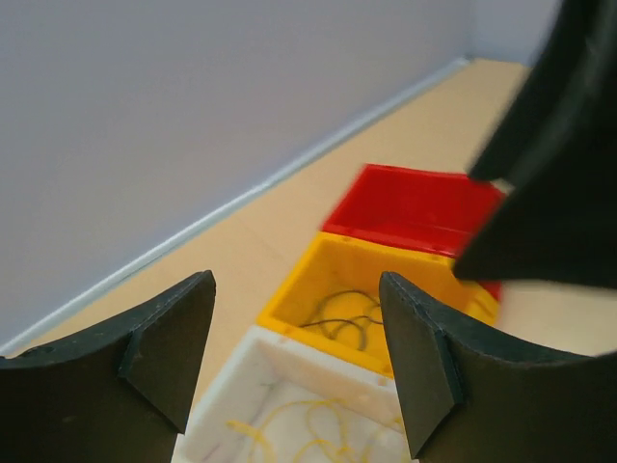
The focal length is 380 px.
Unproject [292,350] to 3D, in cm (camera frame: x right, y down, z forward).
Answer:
(-1.5, 9.2, 30.5)

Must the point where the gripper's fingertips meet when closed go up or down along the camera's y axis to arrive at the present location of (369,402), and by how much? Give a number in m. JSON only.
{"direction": "down", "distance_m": 0.114}

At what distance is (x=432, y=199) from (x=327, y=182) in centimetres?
19.6

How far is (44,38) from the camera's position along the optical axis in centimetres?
39.2

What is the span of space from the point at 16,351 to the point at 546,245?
0.612 meters

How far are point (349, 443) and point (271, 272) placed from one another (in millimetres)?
225

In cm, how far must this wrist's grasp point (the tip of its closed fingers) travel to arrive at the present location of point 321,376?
18.7

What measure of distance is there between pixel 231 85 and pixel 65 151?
0.231m

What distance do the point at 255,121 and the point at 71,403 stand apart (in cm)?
56.0

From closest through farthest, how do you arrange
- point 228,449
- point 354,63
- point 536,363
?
point 536,363 < point 228,449 < point 354,63

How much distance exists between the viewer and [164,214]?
563 mm

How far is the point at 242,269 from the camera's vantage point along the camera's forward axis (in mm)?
495

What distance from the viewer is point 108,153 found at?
0.479 metres

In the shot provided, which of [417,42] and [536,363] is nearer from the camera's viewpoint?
[536,363]

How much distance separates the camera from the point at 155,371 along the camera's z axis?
97mm

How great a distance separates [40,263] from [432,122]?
0.623 m

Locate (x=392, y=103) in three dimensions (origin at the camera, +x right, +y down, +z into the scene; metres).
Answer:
(0.155, -0.254, 0.716)

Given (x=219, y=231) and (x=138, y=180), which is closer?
(x=138, y=180)

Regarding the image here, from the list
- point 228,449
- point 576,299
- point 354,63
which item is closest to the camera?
point 228,449

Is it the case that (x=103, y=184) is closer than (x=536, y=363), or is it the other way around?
(x=536, y=363)

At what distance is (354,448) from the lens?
30.6 cm

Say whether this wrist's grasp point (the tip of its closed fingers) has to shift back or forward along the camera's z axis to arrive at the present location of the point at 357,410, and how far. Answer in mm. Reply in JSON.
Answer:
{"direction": "forward", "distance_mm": 173}

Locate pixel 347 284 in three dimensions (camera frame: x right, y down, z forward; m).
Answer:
(0.040, 0.052, 0.422)

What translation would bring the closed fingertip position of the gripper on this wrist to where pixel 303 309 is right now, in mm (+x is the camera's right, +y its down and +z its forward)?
(-2, 58, 240)

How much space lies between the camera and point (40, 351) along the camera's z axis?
74 mm

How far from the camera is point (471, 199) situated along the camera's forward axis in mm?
405

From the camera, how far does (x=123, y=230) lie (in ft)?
1.764
